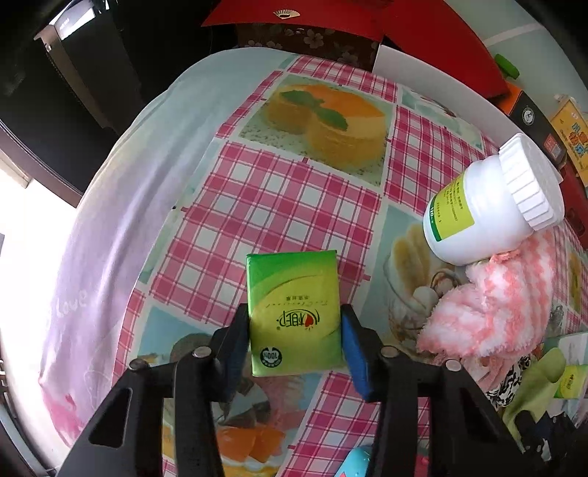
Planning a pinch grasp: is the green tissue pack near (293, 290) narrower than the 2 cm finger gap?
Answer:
No
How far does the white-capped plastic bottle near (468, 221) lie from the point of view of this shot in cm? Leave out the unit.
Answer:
9.5
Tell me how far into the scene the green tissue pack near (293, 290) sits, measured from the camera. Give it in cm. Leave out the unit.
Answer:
10.5
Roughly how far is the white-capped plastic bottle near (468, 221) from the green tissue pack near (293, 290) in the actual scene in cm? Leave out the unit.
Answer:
10.2
